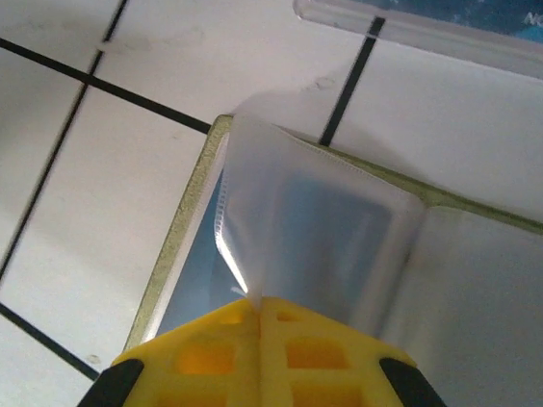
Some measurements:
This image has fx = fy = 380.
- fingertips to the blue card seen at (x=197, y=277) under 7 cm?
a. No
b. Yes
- b. Yes
